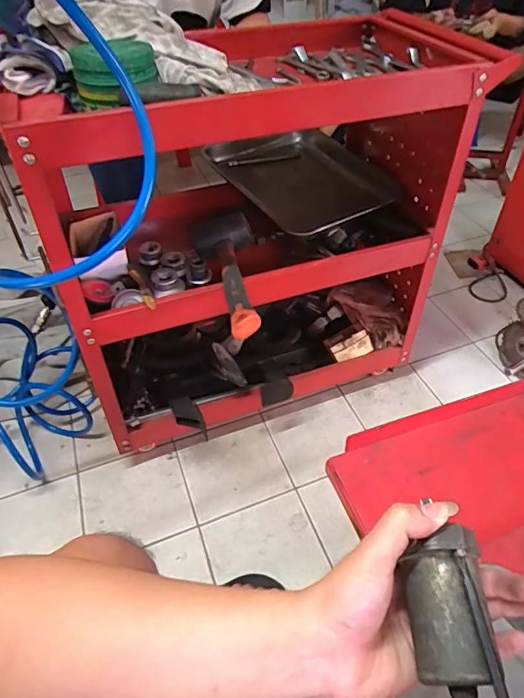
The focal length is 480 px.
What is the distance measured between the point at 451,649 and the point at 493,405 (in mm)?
494

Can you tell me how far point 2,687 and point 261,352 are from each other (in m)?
0.83

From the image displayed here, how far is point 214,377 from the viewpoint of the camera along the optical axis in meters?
1.04

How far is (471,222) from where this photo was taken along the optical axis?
1.62 m

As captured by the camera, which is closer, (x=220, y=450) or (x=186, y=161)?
(x=220, y=450)

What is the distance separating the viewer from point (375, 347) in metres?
1.08

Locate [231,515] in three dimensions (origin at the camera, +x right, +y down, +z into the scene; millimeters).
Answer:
(-58, 315, 947)

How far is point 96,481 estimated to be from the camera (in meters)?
1.01

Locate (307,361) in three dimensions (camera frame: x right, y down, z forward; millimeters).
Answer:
(102, 25, 1081)

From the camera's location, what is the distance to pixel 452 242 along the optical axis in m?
1.54

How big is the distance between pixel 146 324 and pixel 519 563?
0.60m

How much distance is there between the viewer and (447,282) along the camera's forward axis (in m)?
1.39

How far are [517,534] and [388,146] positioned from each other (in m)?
0.78

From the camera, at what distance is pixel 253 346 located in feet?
3.70

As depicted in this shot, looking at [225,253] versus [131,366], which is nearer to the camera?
[225,253]

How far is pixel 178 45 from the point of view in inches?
24.76

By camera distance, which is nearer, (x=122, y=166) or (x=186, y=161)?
(x=122, y=166)

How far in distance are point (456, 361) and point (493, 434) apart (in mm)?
556

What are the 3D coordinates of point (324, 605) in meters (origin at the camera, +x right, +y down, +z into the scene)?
(0.038, 0.155, 0.304)

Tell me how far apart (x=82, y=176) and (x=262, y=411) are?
1350mm

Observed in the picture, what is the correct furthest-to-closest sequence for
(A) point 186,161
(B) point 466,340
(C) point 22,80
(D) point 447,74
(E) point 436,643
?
(A) point 186,161
(B) point 466,340
(D) point 447,74
(C) point 22,80
(E) point 436,643

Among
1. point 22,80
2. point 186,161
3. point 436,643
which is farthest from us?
point 186,161

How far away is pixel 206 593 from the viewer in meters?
0.32
